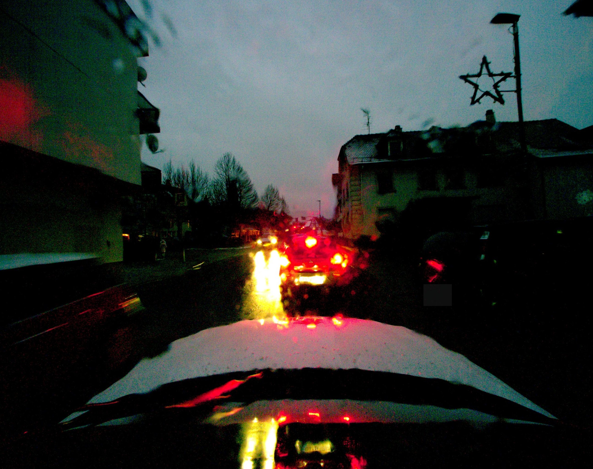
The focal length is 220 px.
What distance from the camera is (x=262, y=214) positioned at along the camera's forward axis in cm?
3766

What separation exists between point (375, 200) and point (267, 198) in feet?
107

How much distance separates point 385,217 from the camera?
17.1m

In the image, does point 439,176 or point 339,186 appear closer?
point 439,176

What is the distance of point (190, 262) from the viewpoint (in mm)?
12938

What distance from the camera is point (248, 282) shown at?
716 cm

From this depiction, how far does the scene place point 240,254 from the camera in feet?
56.6

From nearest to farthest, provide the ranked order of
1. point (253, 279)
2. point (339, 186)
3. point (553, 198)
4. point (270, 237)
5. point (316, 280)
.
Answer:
point (316, 280) < point (253, 279) < point (553, 198) < point (270, 237) < point (339, 186)

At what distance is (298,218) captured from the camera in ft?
234

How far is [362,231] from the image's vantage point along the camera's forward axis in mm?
16994

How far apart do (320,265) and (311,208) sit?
1354 millimetres

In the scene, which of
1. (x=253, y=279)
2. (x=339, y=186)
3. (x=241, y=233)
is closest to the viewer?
(x=253, y=279)

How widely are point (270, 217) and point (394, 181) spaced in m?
34.7

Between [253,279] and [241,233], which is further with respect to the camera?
[241,233]

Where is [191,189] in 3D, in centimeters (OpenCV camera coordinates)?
(-647, -258, 1315)

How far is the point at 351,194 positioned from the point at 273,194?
3237 centimetres

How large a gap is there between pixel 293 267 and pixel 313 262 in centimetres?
51

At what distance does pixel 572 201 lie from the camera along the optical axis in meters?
14.5

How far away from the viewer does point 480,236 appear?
3.28m

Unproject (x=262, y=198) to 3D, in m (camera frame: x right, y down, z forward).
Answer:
(-8.61, -7.61, 49.58)

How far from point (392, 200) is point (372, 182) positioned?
1.98 m

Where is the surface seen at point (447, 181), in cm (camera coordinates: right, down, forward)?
(1092, -383, 1654)

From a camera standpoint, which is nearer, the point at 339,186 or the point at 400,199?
the point at 400,199
